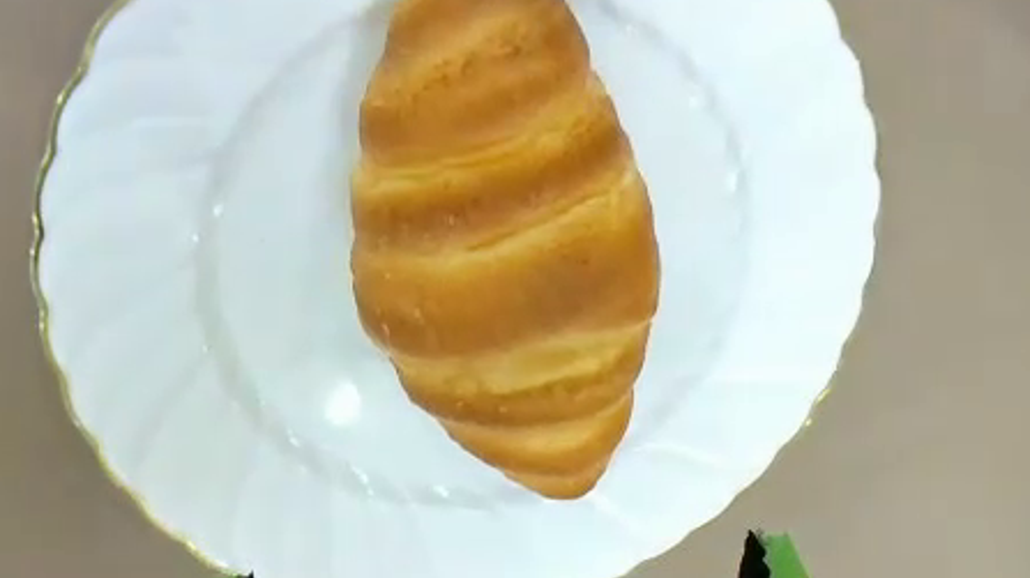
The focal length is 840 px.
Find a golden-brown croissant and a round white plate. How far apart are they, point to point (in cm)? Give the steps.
Golden-brown croissant: at (501, 206), depth ≈ 16.5 cm
Round white plate: at (201, 240), depth ≈ 18.9 cm
Difference in the image plane ≈ 6.8 cm
Depth difference = 18.9 - 16.5 = 2.4 cm
Distance = √(difference in the image plane² + depth difference²) = √(6.8² + 2.4²) = 7.2 cm
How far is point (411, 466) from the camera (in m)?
0.233
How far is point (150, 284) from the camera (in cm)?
19.1
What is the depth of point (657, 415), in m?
0.239
